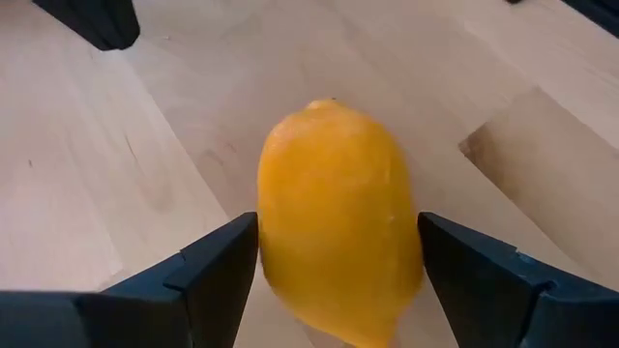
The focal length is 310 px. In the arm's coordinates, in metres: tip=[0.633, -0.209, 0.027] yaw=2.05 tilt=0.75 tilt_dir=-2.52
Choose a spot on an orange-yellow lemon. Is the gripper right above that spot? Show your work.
Orange-yellow lemon: pixel (338, 222)
Where the gripper would land: (341, 231)
Error right in the image ≈ 0.000 m
Error up in the image ≈ -0.004 m
Image right, in the arm's axes = (cos(yaw), sin(yaw)) = (cos(2.05), sin(2.05)) = (-0.461, 0.887)
Image up, in the arm's axes = (-sin(yaw), cos(yaw)) = (-0.887, -0.461)
Move = error right × image right + error up × image up = 0.000 × (-0.461, 0.887) + (-0.004) × (-0.887, -0.461) = (0.004, 0.002) m
Target = tip + move = (0.633, -0.209) + (0.004, 0.002) = (0.637, -0.207) m
Distance to move = √(0.004² + 0.002²) = 0.004 m
Lined up (within 0.02 m)? 0.004 < 0.02, so yes
